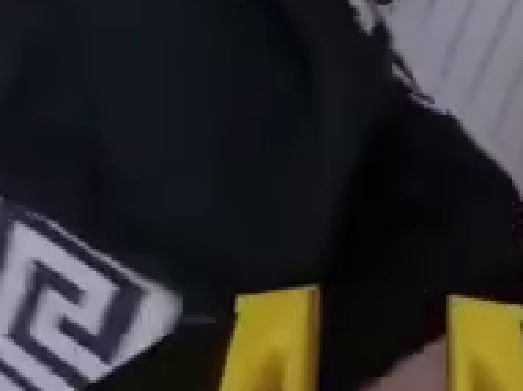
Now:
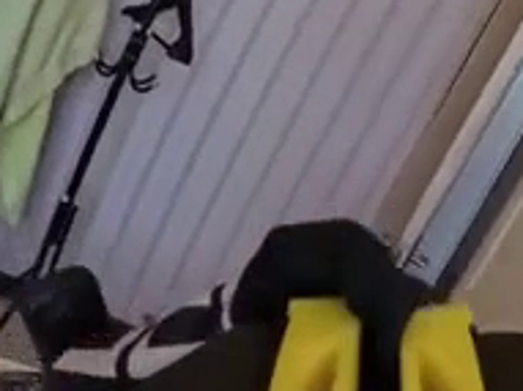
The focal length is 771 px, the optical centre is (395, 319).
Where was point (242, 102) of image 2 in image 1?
[490, 11]
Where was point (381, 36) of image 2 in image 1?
out of view
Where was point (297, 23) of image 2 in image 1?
out of view
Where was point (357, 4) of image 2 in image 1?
out of view
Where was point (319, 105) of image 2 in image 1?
out of view
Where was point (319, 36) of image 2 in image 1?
out of view
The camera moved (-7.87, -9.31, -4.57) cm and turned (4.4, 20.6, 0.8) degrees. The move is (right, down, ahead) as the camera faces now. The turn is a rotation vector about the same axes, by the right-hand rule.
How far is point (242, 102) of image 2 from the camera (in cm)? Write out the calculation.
Same point in image 1: (490, 11)
Lens distortion: too large to triangulate
Depth by eye ~ 239.1 cm
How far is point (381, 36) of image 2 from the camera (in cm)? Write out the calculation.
Same point in image 1: out of view, so can't triangulate
Depth by eye ~ 240.1 cm
